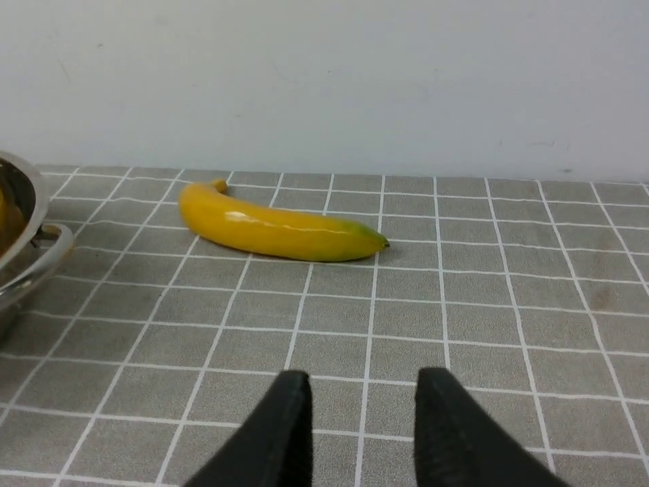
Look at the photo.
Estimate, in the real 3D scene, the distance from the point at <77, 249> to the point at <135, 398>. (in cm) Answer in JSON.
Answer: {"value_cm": 17.3}
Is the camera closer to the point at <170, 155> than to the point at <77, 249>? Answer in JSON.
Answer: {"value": false}
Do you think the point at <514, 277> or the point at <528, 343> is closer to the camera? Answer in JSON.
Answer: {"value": "point at <528, 343>"}
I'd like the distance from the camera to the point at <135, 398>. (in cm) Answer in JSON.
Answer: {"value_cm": 33.2}
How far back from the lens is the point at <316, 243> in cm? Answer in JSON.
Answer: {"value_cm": 42.9}
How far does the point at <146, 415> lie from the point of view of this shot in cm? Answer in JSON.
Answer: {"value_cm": 32.1}
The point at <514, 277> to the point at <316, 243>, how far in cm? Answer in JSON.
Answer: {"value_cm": 14.0}
